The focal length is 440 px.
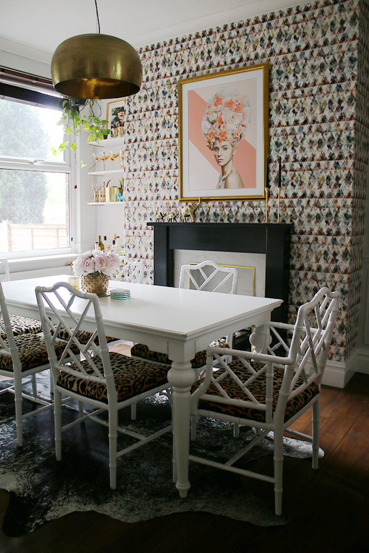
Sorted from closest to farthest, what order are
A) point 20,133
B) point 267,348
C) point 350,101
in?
point 267,348 → point 350,101 → point 20,133

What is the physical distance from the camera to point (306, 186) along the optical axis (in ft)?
11.2

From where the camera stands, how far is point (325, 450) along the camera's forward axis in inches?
93.9

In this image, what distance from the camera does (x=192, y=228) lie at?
393 cm

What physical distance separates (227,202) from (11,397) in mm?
2317

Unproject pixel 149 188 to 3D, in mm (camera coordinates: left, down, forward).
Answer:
(352, -872, 4367)

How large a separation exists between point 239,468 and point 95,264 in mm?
1342

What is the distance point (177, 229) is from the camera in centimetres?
404

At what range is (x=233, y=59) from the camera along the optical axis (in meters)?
3.69

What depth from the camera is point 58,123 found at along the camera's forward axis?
3836 mm

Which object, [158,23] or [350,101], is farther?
[158,23]

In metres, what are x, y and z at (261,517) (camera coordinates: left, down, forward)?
(-0.32, 0.99, 1.81)

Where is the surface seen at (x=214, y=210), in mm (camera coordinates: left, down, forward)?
(-273, -591, 3955)

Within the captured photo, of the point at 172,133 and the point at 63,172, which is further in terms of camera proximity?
the point at 63,172

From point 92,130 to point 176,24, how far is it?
1206 mm

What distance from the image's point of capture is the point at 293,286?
11.6ft

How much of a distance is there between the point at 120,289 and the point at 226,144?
1816mm

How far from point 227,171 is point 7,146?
7.72 feet

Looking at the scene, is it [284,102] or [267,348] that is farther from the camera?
[284,102]

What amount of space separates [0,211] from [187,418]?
350 centimetres

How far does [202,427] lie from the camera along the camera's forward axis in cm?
260

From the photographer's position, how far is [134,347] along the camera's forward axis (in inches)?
109

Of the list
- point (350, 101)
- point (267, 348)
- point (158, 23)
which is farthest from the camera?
point (158, 23)
